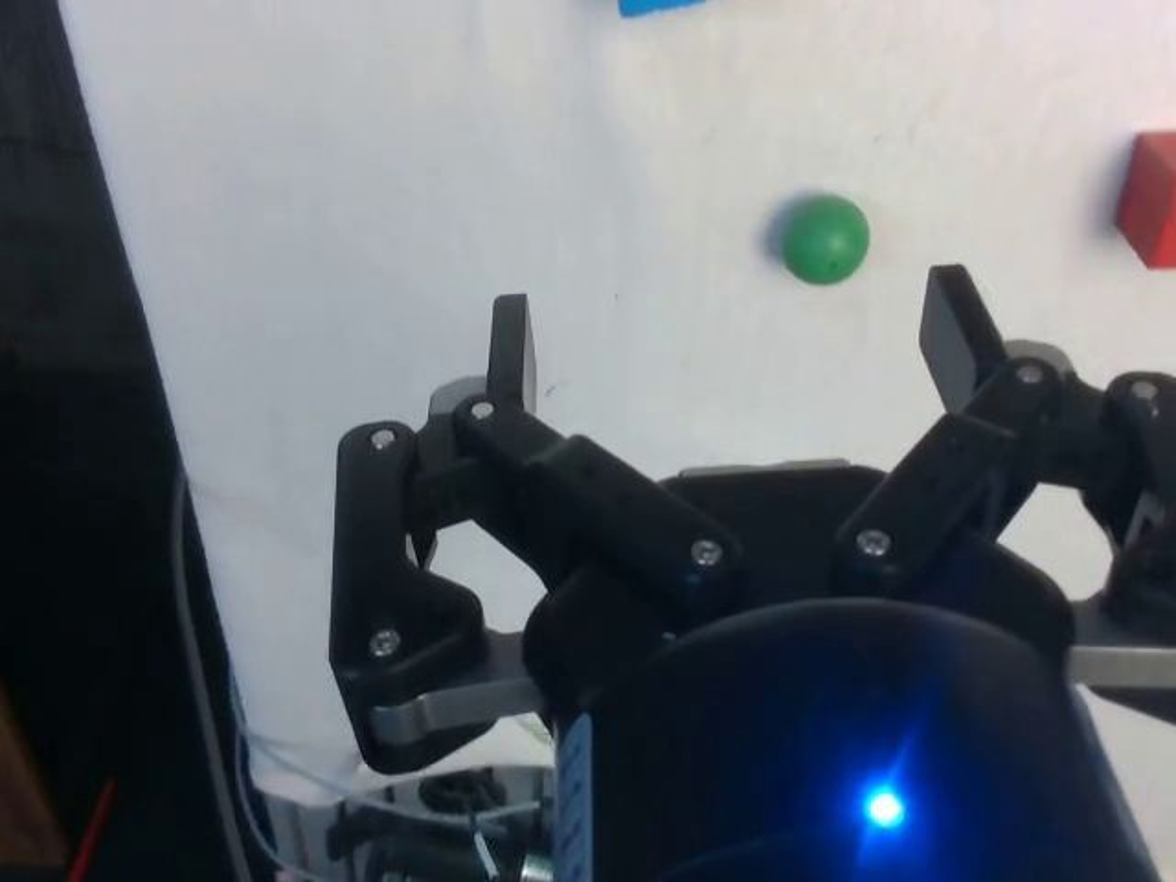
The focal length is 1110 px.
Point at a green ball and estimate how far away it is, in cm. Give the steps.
Position in the image: (824, 236)
Opposite edges: (807, 282), (845, 198)
Size in the image = √((845 - 807)² + (282 - 198)²) = 92 px
Physical size ≈ 4.3 cm
Distance = focal length × physical size / size in the image = 1110 × 4.3 / 92 = 51.9 cm
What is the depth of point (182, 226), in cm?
58.8
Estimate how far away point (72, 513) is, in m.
1.353
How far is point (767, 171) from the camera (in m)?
0.560
